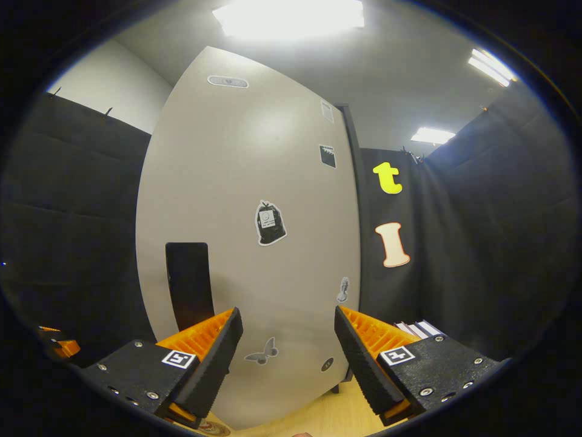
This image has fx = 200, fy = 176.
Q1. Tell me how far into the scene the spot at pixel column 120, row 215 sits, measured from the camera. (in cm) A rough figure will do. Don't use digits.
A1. Sixty-eight centimetres.

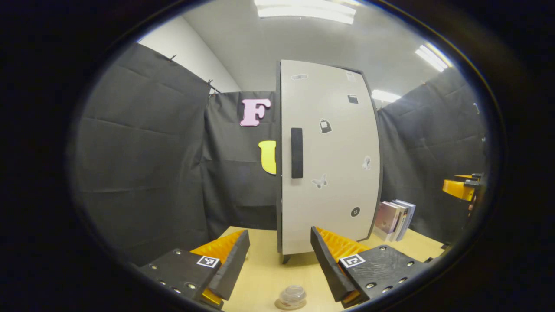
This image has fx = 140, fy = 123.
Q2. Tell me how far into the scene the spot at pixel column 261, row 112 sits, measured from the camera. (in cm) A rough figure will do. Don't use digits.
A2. One hundred thirty-three centimetres.

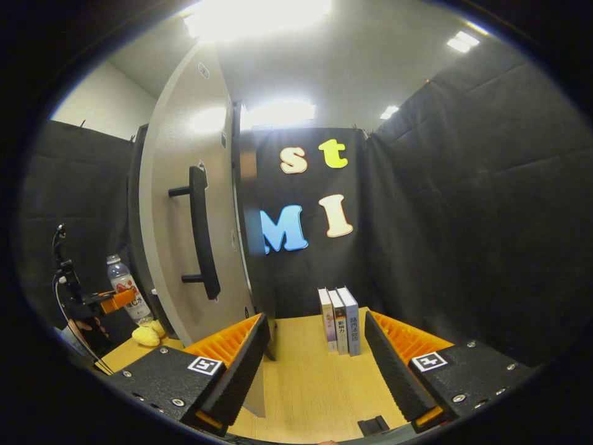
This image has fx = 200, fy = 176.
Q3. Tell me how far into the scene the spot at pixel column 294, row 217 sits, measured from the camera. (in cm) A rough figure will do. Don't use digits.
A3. One hundred thirteen centimetres.

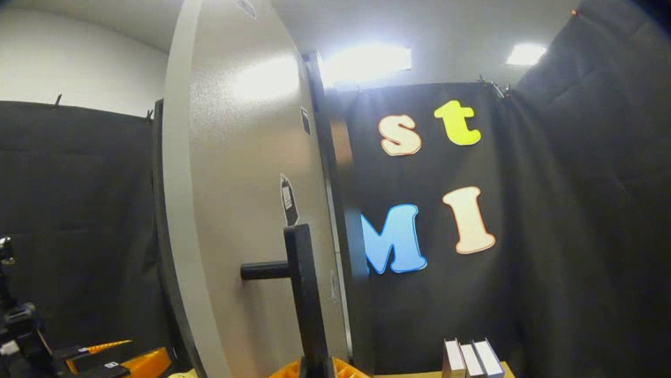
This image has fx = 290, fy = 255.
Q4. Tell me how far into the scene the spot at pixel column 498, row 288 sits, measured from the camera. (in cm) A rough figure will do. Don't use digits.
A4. Eighty-five centimetres.

